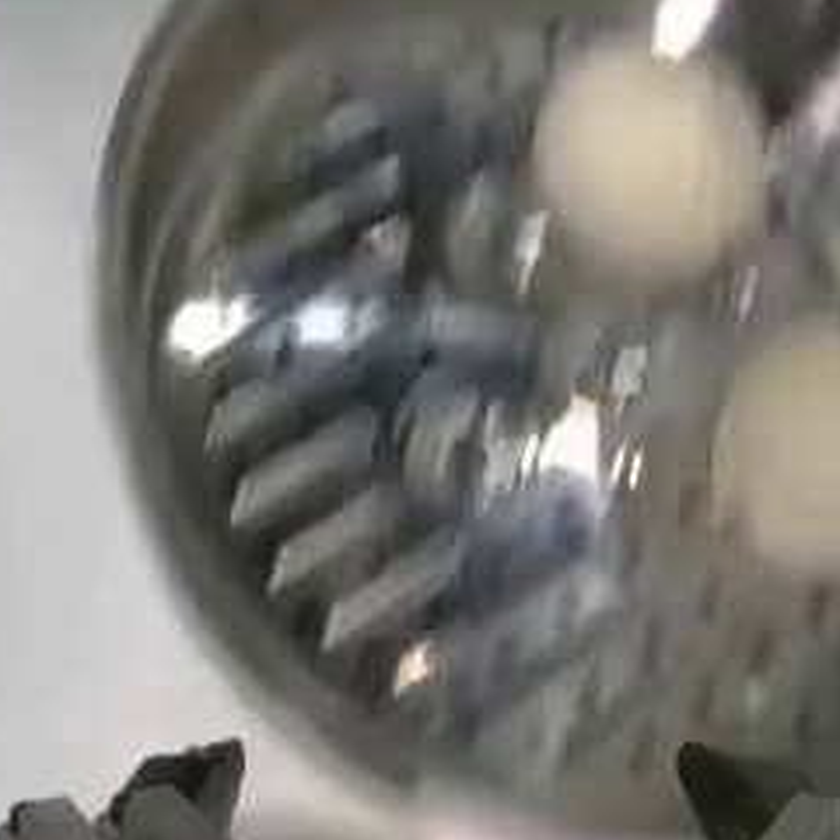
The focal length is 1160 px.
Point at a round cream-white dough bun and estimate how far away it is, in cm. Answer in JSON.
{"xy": [652, 138], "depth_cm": 35.5}
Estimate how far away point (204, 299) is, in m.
0.355
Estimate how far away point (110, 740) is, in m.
0.459
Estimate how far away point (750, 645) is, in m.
0.354
